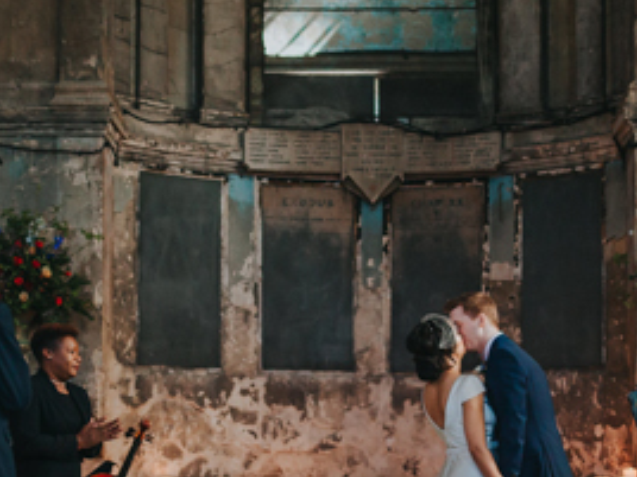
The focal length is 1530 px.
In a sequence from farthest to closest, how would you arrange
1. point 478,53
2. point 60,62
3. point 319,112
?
1. point 319,112
2. point 478,53
3. point 60,62

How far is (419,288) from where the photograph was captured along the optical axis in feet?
35.1

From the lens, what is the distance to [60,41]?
9.53 metres

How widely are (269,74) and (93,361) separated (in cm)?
625

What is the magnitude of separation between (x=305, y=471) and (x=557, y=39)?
3457 millimetres

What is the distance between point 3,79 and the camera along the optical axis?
951 centimetres

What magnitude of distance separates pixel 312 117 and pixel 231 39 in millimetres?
3295

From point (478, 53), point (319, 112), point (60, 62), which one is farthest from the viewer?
point (319, 112)

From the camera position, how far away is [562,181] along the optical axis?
10.3 metres

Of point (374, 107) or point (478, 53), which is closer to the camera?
point (478, 53)

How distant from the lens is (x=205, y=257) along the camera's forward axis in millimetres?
10446

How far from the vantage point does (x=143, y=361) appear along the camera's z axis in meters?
10.1

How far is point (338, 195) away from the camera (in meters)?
10.8

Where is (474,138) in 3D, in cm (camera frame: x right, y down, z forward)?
(107, -69, 1058)

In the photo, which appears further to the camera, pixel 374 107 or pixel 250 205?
pixel 374 107

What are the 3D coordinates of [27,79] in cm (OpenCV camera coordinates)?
(-177, -97, 951)

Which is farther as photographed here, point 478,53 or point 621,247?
point 478,53

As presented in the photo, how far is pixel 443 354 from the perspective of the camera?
654 centimetres

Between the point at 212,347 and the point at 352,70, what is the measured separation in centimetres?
528

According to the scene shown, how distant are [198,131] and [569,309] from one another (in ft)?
9.18

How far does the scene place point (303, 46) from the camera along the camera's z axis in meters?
15.4

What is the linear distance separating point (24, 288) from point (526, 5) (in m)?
4.14

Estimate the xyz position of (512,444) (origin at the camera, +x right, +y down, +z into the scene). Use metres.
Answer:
(0.80, 0.85, 6.28)
